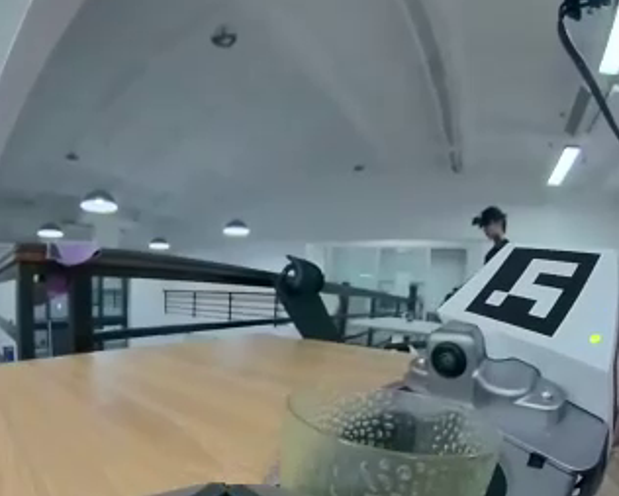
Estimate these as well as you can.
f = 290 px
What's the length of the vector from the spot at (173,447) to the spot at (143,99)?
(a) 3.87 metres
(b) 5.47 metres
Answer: a
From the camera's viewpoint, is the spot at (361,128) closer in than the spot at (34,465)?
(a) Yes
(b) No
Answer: b
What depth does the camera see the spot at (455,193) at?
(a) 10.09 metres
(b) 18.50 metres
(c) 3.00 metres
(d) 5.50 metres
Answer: d
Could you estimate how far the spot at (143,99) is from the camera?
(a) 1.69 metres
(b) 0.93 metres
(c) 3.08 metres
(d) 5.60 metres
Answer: c
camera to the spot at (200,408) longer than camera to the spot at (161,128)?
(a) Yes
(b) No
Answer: b
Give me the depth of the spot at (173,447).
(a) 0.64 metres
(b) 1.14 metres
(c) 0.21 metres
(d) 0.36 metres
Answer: c
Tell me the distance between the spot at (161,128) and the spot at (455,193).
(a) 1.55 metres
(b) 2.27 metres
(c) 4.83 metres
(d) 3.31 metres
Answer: c
